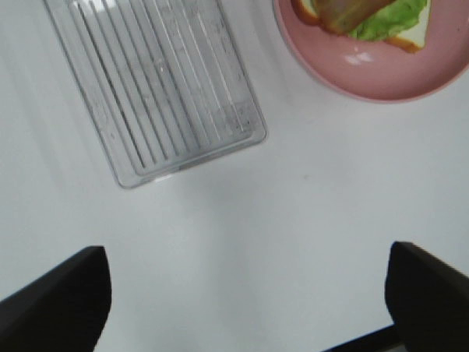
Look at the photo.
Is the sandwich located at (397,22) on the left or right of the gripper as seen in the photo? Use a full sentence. Horizontally, the sandwich located at (397,22) is offset from the gripper to the right.
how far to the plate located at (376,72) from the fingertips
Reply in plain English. Distance from the fingertips to the plate located at (376,72): 308 millimetres.
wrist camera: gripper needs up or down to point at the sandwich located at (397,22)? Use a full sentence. Seen from the hand camera, aiming at the sandwich located at (397,22) calls for a shift up.
